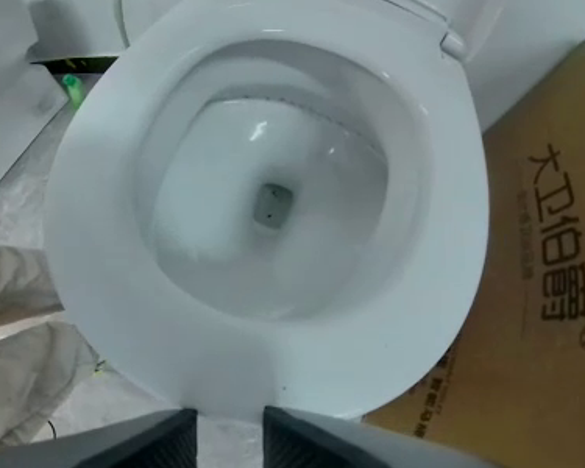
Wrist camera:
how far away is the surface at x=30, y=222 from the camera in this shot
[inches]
18.3 inches or so.
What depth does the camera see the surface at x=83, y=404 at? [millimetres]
It's roughly 315 millimetres from the lens.
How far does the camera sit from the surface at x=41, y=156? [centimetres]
Approximately 56.1 centimetres.
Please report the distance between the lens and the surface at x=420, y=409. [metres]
Roughly 0.374 metres from the viewpoint.
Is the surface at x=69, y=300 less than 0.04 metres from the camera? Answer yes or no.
No
